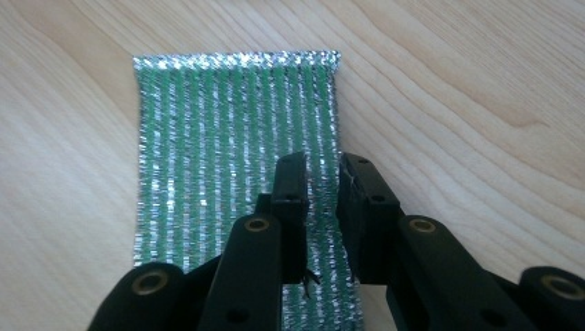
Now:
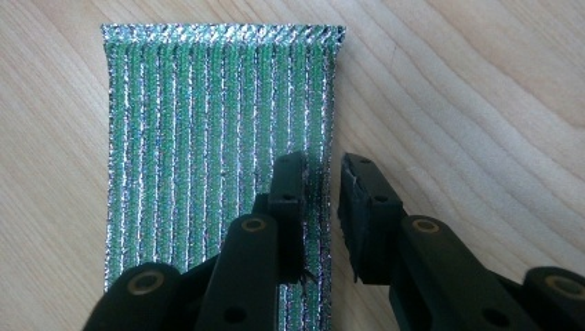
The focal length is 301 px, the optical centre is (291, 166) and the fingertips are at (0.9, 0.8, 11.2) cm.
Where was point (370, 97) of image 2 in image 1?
[363, 110]
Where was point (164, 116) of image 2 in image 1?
[192, 127]
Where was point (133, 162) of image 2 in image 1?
[163, 168]
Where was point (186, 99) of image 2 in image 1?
[212, 112]
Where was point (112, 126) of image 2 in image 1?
[143, 138]
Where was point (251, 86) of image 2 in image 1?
[269, 98]
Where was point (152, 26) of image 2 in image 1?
[178, 56]
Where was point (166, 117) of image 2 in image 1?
[193, 128]
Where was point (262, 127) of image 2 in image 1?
[281, 130]
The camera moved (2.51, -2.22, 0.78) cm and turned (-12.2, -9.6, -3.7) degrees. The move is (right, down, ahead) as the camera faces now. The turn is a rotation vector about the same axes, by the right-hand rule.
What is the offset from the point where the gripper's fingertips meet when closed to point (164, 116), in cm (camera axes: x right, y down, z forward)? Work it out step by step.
In image 1: (192, 127)
Lens distortion: small
Without the rotation = (192, 127) rotated by (12.2, 9.6, 3.7) degrees = (247, 57)
Parallax in x = 247 - 164 = 83 px
Pixels from centre = 247 - 291 = -44 px
Depth = (focal length * move right - pixels from centre * move ahead) / parallax = (301 * 2.51 - (-44) * 0.78) / 83 = (755.51 - (-34.32)) / 83 = 789.83 / 83 = 9.5 cm
Right of the camera = (x - centre x) * depth / focal length = (164 - 291) * 9.5 / 301 = -4.0 cm
Down from the camera = (y - centre y) * depth / focal length = (116 - 166) * 9.5 / 301 = -1.6 cm
Offset = (right, down, depth) - fingertips = (-4.0, -1.6, 9.5) - (0.9, 0.8, 11.2) = (-4.9, -2.4, -1.7) cm
Between the fingers? no
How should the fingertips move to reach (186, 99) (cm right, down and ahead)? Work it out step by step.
In image 1: (212, 112)
Lens distortion: small
Without the rotation = (212, 112) rotated by (12.2, 9.6, 3.7) degrees = (267, 41)
Parallax in x = 267 - 186 = 81 px
Pixels from centre = 267 - 291 = -24 px
Depth = (focal length * move right - pixels from centre * move ahead) / parallax = (301 * 2.51 - (-24) * 0.78) / 81 = (755.51 - (-18.72)) / 81 = 774.23 / 81 = 9.6 cm
Right of the camera = (x - centre x) * depth / focal length = (186 - 291) * 9.6 / 301 = -3.3 cm
Down from the camera = (y - centre y) * depth / focal length = (99 - 166) * 9.6 / 301 = -2.1 cm
Offset = (right, down, depth) - fingertips = (-3.3, -2.1, 9.6) - (0.9, 0.8, 11.2) = (-4.2, -2.9, -1.6) cm
Between the fingers? no
